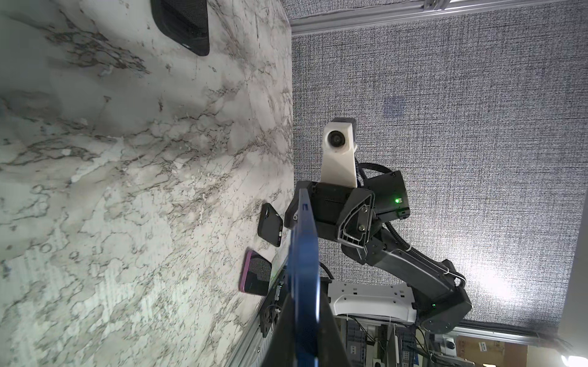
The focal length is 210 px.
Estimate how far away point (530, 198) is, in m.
0.674
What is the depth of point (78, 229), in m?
0.144
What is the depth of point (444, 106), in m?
0.686
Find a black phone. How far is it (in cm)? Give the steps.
Location: (270, 224)
Edge pixels: (268, 241), (272, 207)
Span in the image = sqrt((272 - 268)^2 + (241 - 207)^2) = 34 px
Actual span ≈ 8.0 cm
Depth = focal length * actual span / span in the image = 210 * 8.0 / 34 = 49.4 cm
